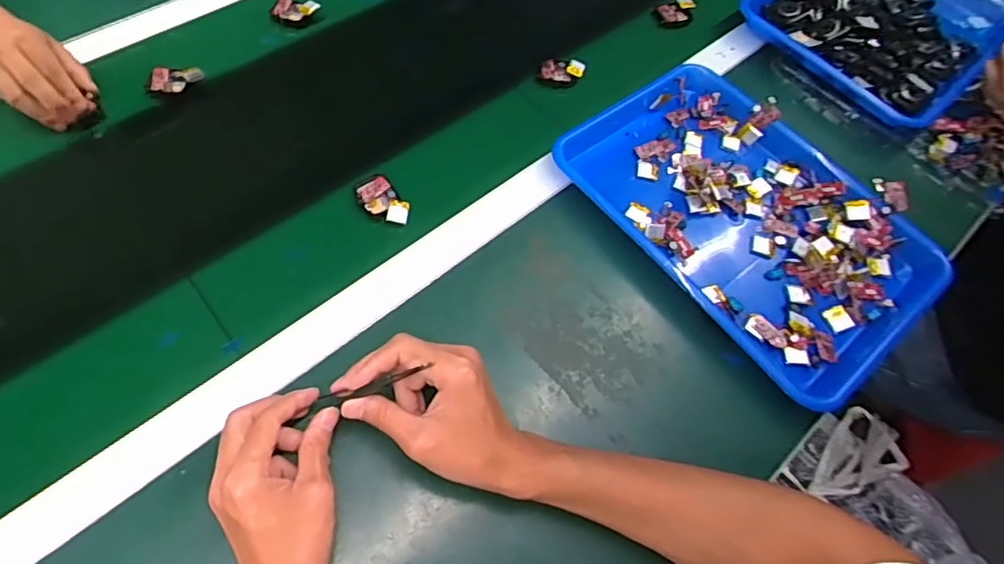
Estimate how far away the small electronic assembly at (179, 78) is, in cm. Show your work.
Edge pixels: (149, 78), (203, 78)
Physical size ≈ 5.9 cm
Size in the image = 203 - 149 = 54 px
Focal length ≈ 590 px
Distance from the camera = focal length × physical size / size in the image = 590 × 5.9 / 54 = 64.5 cm
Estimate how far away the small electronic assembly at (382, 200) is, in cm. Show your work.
Edge pixels: (365, 181), (403, 225)
Physical size ≈ 5.8 cm
Size in the image = √((403 - 365)² + (225 - 181)²) = 58 px
Distance from the camera = focal length × physical size / size in the image = 590 × 5.8 / 58 = 59.0 cm
